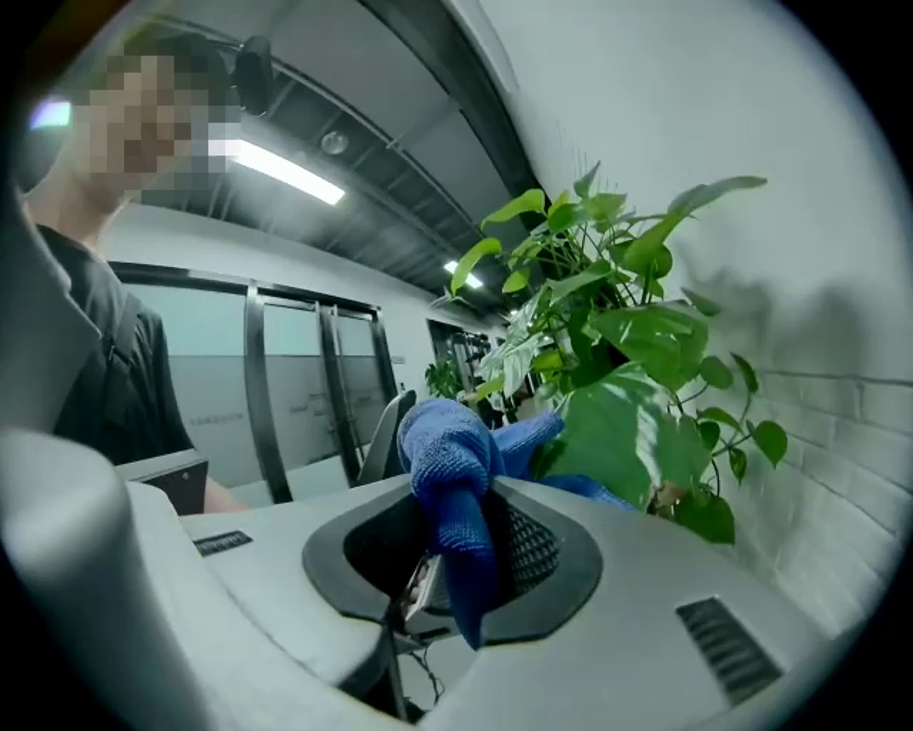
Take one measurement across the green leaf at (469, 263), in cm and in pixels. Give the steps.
Physical size ≈ 14.3 cm
Edges: (451, 281), (497, 238)
Size in pixels = √((497 − 451)² + (281 − 238)²) = 63 px
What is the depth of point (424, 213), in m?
2.524
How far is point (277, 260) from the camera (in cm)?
201.2
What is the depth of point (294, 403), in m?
1.956
